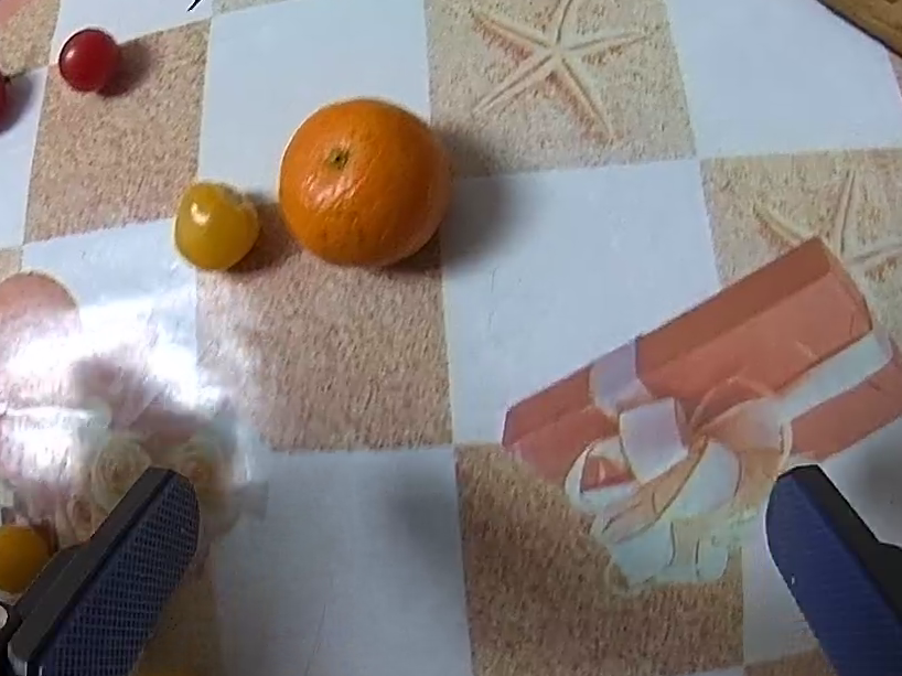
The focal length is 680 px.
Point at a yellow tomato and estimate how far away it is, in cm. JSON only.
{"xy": [216, 224], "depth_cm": 15.4}
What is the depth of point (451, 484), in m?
0.15
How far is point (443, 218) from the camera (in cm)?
16.6
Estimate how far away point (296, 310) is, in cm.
16.5
